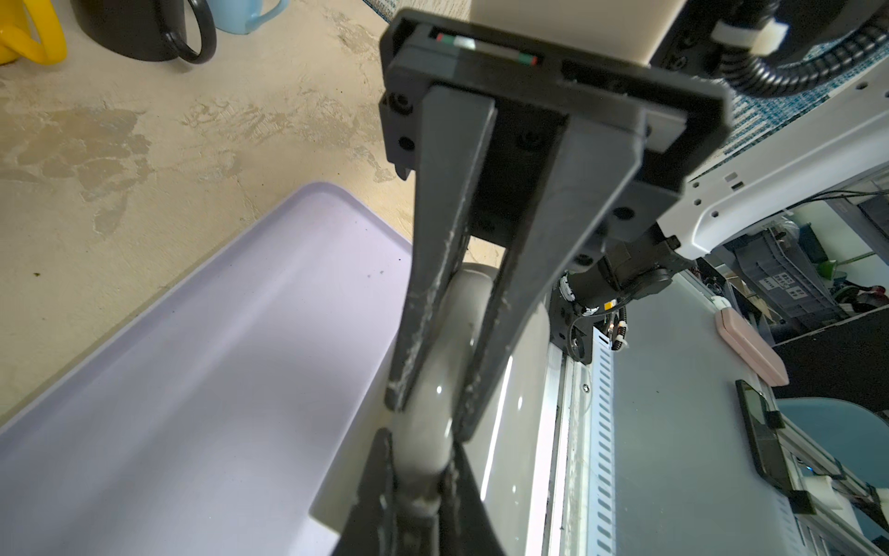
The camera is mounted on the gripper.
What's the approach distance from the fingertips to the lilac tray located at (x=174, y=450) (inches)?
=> Around 2.2 in
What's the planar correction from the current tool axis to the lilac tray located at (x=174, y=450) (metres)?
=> Left by 0.151 m, then down by 0.085 m
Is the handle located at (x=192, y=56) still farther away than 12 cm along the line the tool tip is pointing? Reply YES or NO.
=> YES
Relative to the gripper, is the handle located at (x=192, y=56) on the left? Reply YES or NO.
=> YES
